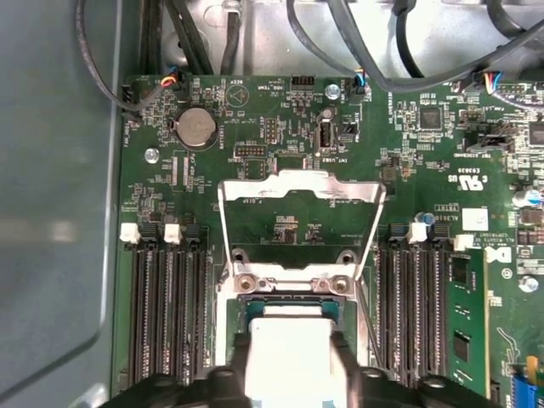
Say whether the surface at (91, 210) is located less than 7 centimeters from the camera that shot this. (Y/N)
N

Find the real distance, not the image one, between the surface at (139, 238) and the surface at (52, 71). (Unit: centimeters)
That's roughly 7.8 centimeters.

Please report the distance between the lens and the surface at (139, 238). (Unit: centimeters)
It's about 16.2 centimeters away.

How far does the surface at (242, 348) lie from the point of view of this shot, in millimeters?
Looks like 130 millimeters.

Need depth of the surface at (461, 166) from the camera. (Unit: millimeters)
It's about 175 millimeters away.

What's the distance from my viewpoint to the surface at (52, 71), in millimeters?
Around 125 millimeters.

